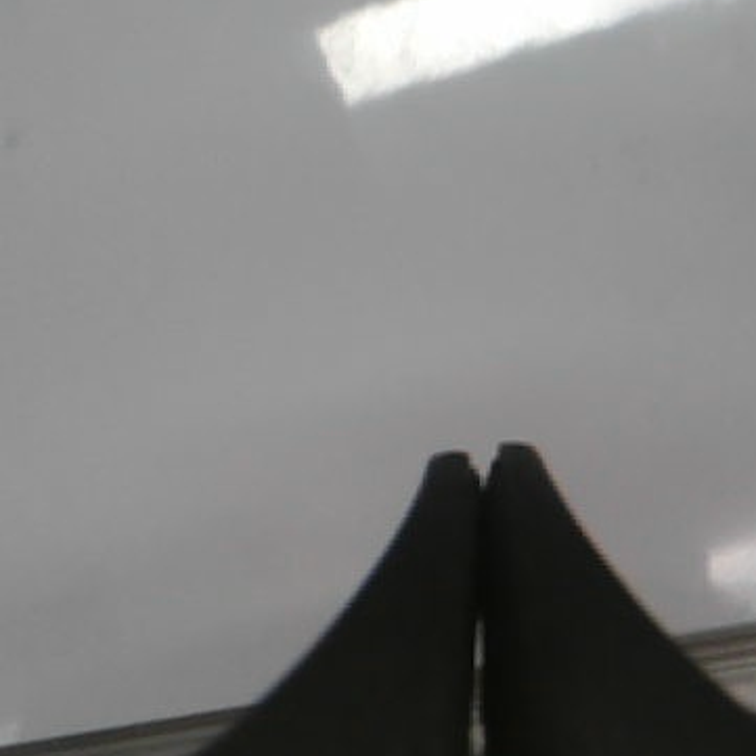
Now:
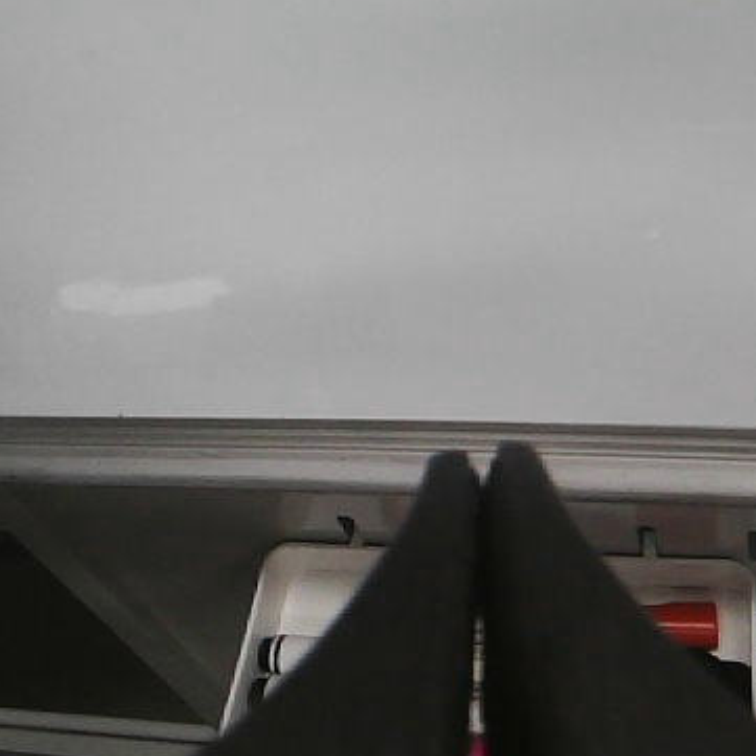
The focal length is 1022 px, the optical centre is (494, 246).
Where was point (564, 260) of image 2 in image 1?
[321, 492]
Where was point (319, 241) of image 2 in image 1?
[43, 516]
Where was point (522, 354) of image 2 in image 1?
[282, 615]
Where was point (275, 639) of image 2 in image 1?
out of view
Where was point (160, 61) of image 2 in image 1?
out of view
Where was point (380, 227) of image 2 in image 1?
[113, 487]
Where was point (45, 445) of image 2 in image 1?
out of view
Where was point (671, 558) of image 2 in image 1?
out of view
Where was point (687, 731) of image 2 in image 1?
on the gripper
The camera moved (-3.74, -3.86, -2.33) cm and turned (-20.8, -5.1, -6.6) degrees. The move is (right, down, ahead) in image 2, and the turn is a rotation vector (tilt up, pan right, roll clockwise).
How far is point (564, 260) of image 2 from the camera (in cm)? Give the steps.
Same point in image 1: (321, 492)
Lens distortion: small
Without the rotation = (321, 492) rotated by (20.8, 5.1, 6.6) degrees = (411, 100)
Parallax in y = 100 - 260 = -160 px
Pixels from centre = 100 - 246 = -146 px
Depth = (focal length × move down - pixels from centre × move ahead) / parallax = (1022 × (-3.86) - (-146) × (-2.33)) / (-160) = (-3944.92 - 340.18) / (-160) = -4285.1 / (-160) = 26.8 cm
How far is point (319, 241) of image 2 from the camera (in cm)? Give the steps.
Same point in image 1: (43, 516)
Lens distortion: small
Without the rotation = (43, 516) rotated by (20.8, 5.1, 6.6) degrees = (150, 91)
Parallax in x = 150 - 319 = -169 px
Pixels from centre = 150 - 494 = -344 px
Depth = (focal length × move right - pixels from centre × move ahead) / parallax = (1022 × (-3.74) - (-344) × (-2.33)) / (-169) = (-3822.28 - 801.52) / (-169) = -4623.8 / (-169) = 27.4 cm
